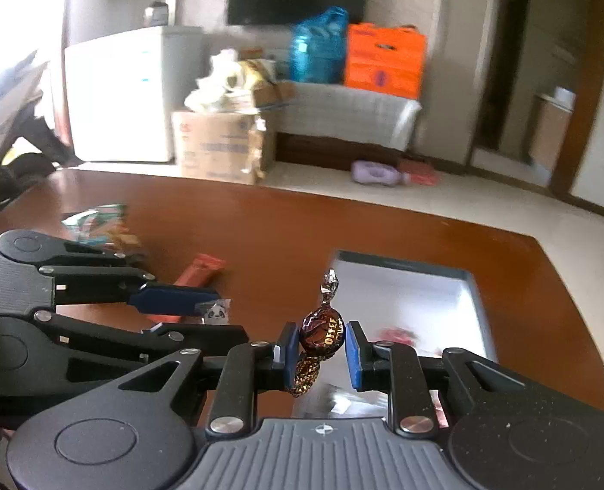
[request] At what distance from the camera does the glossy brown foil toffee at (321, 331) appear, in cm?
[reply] 13.5 centimetres
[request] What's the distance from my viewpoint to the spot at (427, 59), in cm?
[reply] 174.5 centimetres
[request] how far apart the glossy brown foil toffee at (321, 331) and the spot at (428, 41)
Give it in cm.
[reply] 222.1 centimetres
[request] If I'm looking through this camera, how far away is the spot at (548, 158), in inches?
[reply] 92.6 inches
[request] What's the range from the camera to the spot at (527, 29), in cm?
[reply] 217.3 centimetres
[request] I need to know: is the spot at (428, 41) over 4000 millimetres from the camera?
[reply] no
